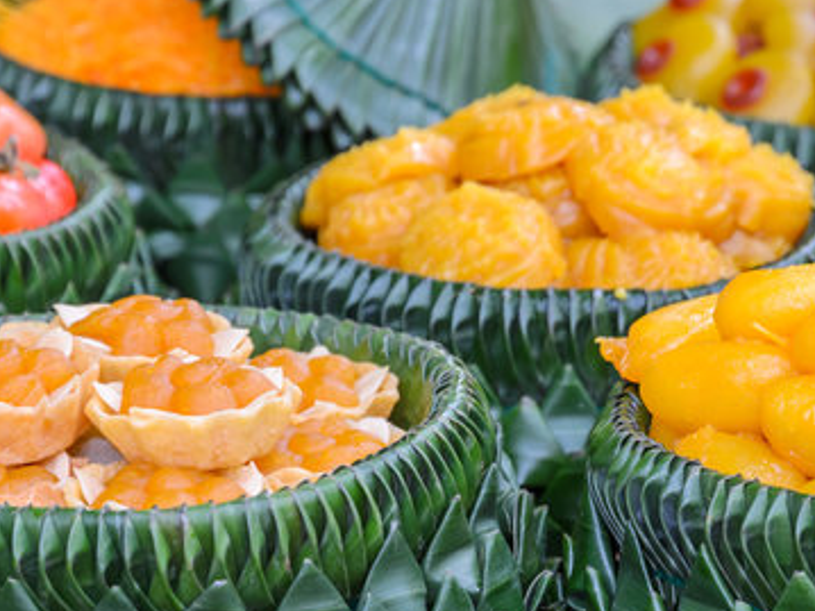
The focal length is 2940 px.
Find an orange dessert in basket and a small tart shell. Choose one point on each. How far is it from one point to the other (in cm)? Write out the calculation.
Orange dessert in basket: pixel (568, 196), depth ≈ 77.3 cm
Small tart shell: pixel (196, 430), depth ≈ 62.7 cm
Difference across the image ≈ 9.9 cm
Depth difference = 77.3 - 62.7 = 14.6 cm
Straight-line distance = sqrt(difference across the image^2 + depth difference^2) = sqrt(9.9^2 + 14.6^2) = 17.6 cm
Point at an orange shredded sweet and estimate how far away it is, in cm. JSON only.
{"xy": [121, 30], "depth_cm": 90.6}
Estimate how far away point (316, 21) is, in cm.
86.4
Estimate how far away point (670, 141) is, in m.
0.769
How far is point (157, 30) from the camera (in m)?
0.902
